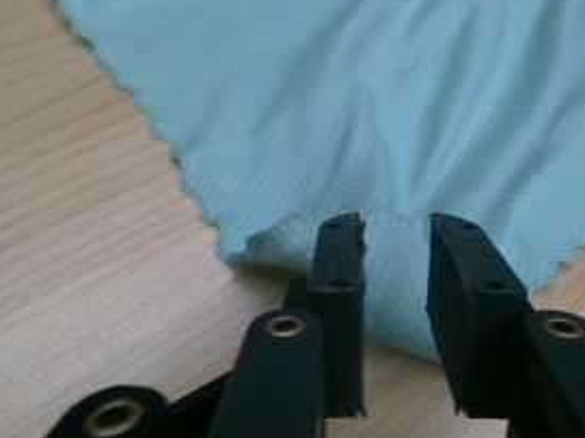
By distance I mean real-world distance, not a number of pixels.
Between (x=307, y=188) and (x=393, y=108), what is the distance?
0.171 ft

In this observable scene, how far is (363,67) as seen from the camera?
0.640ft

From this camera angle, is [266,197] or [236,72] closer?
[266,197]

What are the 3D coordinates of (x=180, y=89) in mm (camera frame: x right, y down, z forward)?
(-42, -49, 186)

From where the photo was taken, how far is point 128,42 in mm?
198

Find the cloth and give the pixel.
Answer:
(411, 87)

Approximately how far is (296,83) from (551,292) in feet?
0.40

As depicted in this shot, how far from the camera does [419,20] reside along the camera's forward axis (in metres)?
0.21

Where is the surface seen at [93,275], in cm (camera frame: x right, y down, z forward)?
(-5.8, 1.7, 14.6)

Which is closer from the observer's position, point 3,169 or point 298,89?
point 3,169

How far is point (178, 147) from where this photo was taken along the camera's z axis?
171mm

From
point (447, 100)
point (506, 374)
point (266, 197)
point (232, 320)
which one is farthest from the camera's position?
point (447, 100)

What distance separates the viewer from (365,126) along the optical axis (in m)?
0.18

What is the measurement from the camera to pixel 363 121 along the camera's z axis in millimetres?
180

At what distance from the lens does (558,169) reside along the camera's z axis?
17.1 centimetres

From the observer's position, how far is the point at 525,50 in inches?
8.08

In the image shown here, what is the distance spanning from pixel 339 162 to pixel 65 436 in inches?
5.08

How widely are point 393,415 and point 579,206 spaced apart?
4.14 inches
